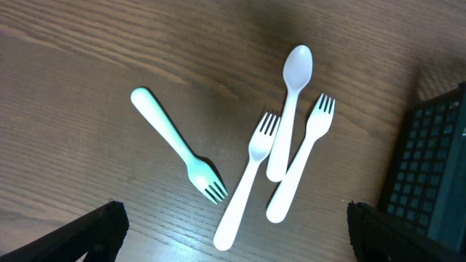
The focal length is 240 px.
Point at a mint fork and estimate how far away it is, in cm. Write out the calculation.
Position in the image: (175, 145)
Endpoints: (137, 88), (220, 200)
Size in the image = sqrt((220 - 137)**2 + (200 - 88)**2) = 139 px
True size ~ 15.8 cm
Depth = focal length * true size / size in the image = 240 * 15.8 / 139 = 27.3 cm
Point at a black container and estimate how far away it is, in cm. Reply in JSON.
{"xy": [437, 167], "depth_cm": 20.9}
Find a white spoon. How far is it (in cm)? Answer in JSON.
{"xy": [290, 102], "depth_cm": 27.6}
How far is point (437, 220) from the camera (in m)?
0.188
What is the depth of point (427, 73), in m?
0.291
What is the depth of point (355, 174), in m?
0.276
